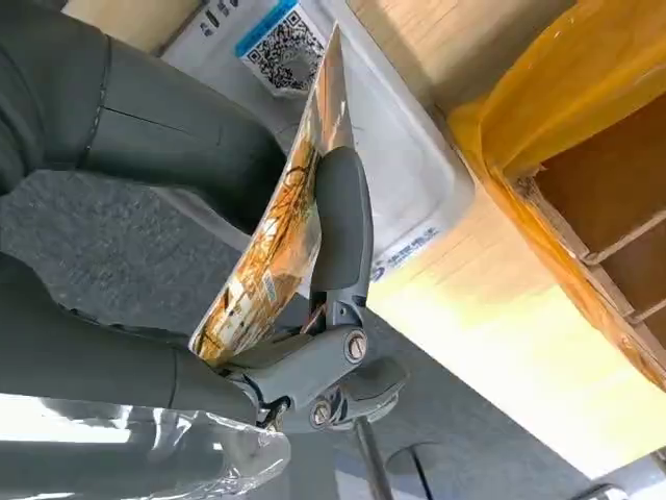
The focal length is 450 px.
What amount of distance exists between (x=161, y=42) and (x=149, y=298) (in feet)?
3.552

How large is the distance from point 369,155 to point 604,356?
0.277 m

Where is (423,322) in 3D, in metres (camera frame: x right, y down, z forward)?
(0.052, 0.042, 0.264)

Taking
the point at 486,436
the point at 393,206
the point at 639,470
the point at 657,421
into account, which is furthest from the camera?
the point at 639,470

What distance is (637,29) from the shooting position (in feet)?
0.416

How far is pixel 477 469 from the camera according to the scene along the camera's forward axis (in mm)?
2284

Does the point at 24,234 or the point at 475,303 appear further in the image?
the point at 24,234

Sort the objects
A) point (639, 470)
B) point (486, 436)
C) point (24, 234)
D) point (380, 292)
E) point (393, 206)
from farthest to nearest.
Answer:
point (639, 470) > point (486, 436) > point (24, 234) > point (380, 292) > point (393, 206)

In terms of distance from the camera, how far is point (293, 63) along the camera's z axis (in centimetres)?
13.1

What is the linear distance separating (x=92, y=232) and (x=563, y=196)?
1009 millimetres

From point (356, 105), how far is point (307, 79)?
0.065 ft

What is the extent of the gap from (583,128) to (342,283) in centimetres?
7.7

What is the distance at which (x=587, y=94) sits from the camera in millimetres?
127

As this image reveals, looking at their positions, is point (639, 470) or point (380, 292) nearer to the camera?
point (380, 292)

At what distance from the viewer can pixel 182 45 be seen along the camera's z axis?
0.409 ft

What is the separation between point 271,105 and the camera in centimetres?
13.8

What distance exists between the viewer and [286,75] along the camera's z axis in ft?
0.435

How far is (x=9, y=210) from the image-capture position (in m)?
0.881

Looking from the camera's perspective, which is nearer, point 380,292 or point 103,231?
point 380,292

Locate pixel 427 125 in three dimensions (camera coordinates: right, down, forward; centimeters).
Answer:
(3.3, -4.3, 15.9)

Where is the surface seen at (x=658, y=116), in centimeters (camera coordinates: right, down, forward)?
(10.0, -4.1, 14.3)

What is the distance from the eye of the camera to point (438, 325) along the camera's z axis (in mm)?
269

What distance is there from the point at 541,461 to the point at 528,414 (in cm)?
244.7
